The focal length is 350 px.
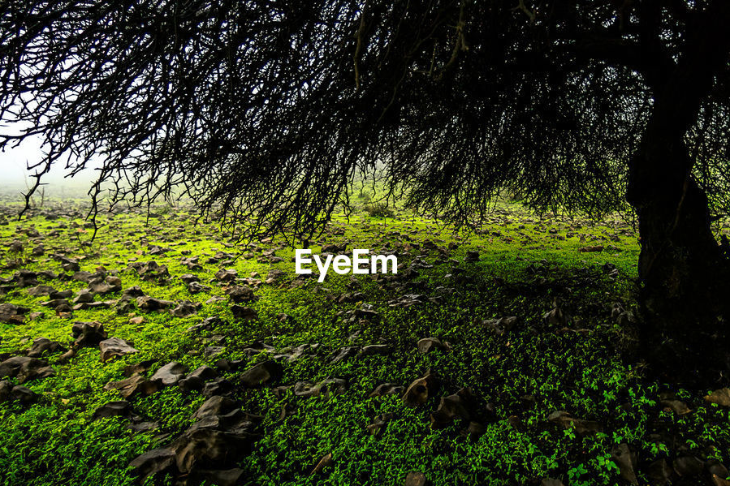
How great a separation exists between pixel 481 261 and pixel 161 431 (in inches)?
192

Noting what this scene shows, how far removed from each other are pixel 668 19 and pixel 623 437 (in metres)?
3.87

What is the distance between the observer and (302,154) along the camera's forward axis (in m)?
3.12

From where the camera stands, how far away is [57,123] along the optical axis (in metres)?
2.81

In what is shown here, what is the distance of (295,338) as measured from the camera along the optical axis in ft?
11.7

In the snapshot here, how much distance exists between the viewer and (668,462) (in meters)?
1.46

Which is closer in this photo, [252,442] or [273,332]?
[252,442]

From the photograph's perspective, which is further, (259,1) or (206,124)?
(206,124)

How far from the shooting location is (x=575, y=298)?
11.8 ft

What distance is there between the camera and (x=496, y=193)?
19.2 feet

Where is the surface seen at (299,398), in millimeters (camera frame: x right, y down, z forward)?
(-424, 1125, 2564)

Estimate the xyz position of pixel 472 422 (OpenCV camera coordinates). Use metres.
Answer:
(0.68, 1.11, 2.00)

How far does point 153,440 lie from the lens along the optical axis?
2.35 meters

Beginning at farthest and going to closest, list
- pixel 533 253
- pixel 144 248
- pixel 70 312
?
pixel 144 248 → pixel 533 253 → pixel 70 312

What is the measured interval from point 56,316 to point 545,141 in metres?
6.15

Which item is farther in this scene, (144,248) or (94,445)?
(144,248)

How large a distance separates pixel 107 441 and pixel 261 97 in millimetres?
2425

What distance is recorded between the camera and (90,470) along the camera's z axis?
7.11 feet

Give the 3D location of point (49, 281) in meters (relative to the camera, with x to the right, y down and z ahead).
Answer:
(-4.32, 0.59, 5.85)

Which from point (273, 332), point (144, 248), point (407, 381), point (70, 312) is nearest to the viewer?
point (407, 381)

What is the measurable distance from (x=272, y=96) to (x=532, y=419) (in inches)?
113

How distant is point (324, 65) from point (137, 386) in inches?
108

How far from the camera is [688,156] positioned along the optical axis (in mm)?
2333
